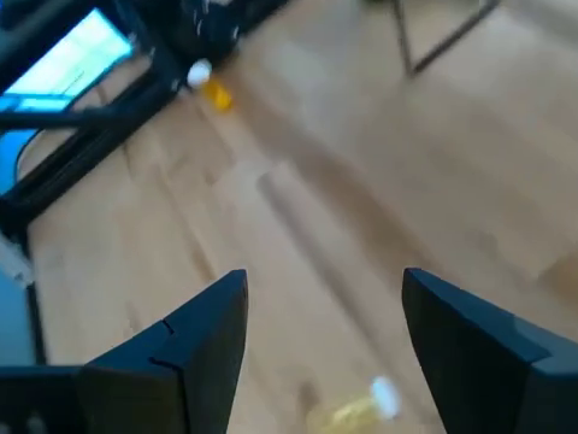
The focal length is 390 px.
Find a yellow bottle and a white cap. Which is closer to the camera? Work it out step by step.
Yellow bottle: at (202, 80), depth ≈ 46.4 cm
White cap: at (384, 392), depth ≈ 29.6 cm
Compare the depths: 29.6 < 46.4
Closer to the camera: white cap
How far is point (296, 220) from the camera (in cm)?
39.1
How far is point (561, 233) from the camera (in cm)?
29.2
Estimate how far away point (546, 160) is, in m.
0.32
